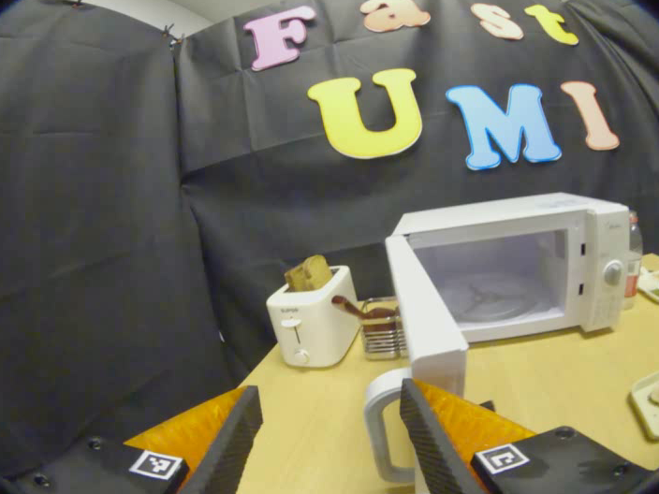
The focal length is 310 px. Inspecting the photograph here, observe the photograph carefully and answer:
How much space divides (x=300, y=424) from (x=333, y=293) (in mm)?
282

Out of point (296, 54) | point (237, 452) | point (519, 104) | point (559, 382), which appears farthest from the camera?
point (296, 54)

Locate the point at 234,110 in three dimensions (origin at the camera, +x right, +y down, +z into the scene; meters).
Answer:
(-0.325, -0.539, 0.902)

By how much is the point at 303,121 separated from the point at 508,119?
67.1cm

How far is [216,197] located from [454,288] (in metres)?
0.762

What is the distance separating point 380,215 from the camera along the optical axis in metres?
0.867

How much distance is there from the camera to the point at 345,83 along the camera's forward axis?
2.739ft

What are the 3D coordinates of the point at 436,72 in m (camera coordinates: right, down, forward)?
(0.356, -0.655, 0.784)

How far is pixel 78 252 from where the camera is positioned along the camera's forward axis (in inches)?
21.71

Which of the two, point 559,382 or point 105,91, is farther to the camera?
point 105,91

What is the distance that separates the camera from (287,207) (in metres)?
0.898

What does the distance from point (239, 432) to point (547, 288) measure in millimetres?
637

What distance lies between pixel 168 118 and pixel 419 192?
2.924 ft

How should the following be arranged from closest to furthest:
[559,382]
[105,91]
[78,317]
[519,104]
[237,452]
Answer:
[237,452] < [559,382] < [78,317] < [105,91] < [519,104]

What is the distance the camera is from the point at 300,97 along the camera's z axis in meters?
0.868

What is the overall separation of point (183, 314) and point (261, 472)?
0.655 meters

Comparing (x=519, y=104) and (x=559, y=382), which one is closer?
(x=559, y=382)

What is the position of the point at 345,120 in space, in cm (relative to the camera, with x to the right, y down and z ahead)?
(5.2, -44.5, 84.8)

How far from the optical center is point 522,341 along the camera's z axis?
1.472ft

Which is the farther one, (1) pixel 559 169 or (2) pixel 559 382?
(1) pixel 559 169

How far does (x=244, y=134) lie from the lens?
2.939 feet

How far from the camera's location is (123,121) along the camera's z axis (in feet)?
2.236

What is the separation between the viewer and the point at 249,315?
0.998 m
